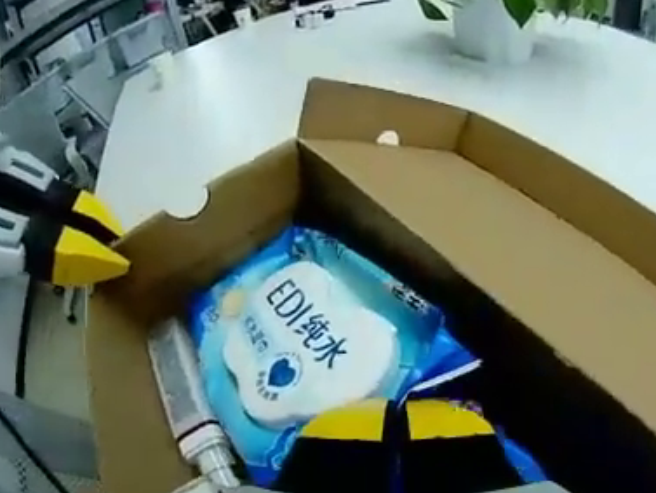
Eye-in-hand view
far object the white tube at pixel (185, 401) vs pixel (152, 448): The white tube at pixel (185, 401).
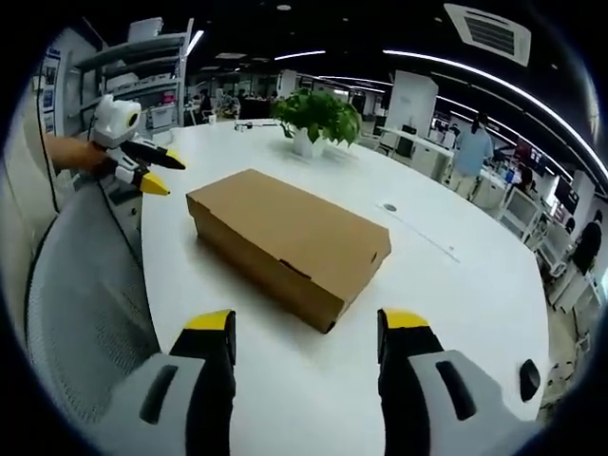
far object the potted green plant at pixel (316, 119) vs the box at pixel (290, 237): The potted green plant.
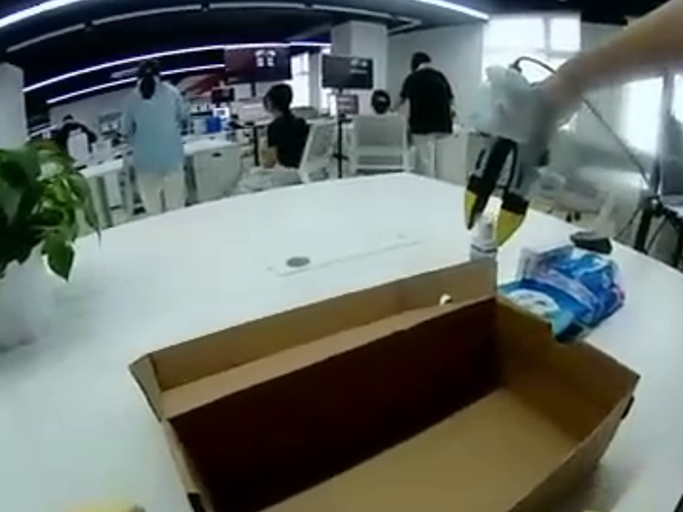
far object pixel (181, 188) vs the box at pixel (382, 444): Pixel (181, 188).
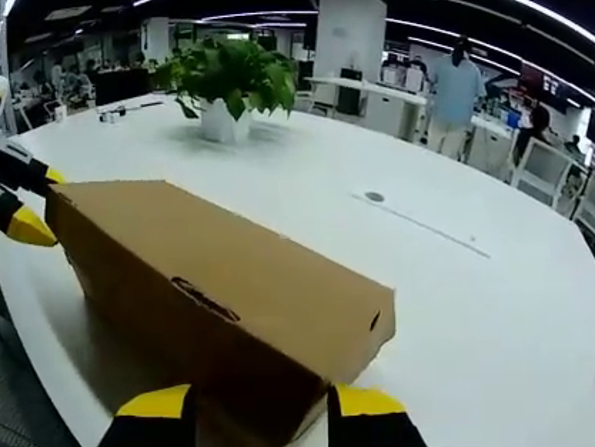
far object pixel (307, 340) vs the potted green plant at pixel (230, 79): The potted green plant at pixel (230, 79).
